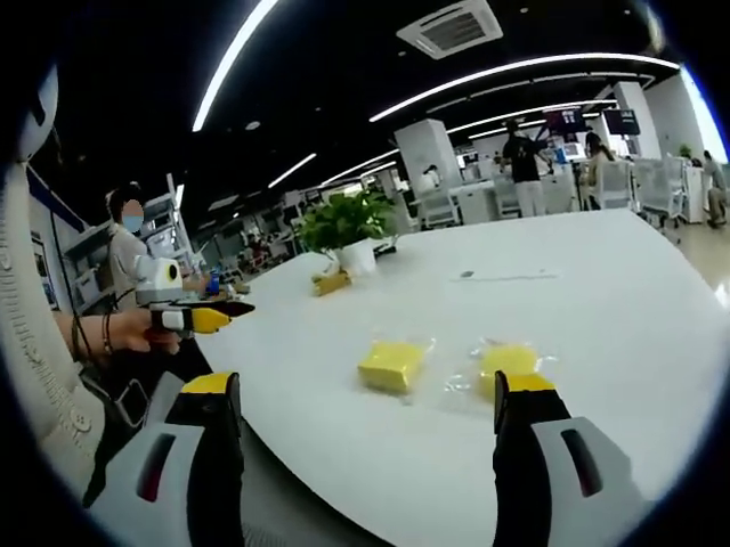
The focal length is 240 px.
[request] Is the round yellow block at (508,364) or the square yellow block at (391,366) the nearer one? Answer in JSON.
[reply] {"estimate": "round yellow block"}
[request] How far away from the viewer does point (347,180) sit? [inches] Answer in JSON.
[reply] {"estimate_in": 219.6}
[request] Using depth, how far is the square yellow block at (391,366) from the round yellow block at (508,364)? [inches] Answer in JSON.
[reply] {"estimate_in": 6.5}
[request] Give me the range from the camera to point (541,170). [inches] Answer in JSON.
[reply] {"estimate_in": 88.9}
